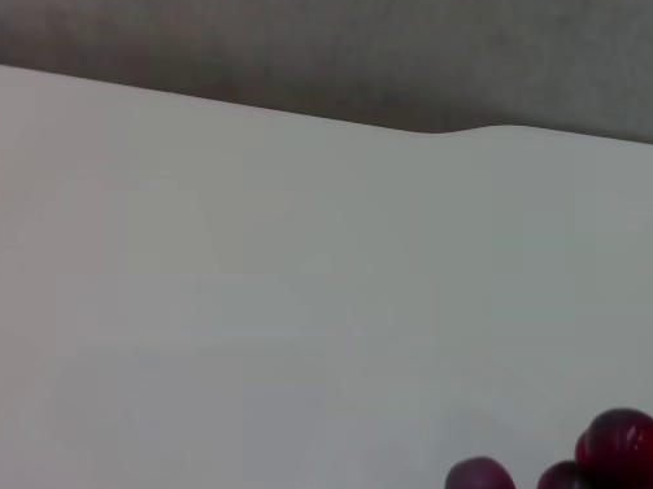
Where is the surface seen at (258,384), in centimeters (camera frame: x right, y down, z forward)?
(-2.7, 5.5, 31.0)

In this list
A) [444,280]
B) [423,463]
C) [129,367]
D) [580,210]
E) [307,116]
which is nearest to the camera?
[423,463]

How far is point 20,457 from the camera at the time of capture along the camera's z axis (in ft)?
0.933

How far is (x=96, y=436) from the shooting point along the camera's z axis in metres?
0.291

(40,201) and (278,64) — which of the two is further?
(278,64)

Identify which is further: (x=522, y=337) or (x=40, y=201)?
(x=40, y=201)

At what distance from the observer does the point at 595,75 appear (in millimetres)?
429

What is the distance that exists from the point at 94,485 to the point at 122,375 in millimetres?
50

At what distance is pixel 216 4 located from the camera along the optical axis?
473 mm

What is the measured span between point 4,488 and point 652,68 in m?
0.362

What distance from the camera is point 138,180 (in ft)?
1.364

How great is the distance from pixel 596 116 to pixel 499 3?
85mm

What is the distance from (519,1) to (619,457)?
29.3 cm

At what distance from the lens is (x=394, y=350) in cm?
32.4

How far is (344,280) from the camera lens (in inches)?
14.03

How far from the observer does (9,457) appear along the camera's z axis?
28.4cm

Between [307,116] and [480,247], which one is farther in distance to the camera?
[307,116]

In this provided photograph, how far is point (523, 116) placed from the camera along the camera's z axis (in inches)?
18.01

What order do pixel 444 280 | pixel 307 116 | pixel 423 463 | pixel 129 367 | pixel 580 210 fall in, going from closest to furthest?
pixel 423 463, pixel 129 367, pixel 444 280, pixel 580 210, pixel 307 116

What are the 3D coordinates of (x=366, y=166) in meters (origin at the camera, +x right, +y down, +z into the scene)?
(0.022, -0.042, 0.426)

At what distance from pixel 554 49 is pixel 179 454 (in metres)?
0.289

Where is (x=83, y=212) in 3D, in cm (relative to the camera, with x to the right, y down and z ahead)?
(-12.1, -1.6, 39.5)
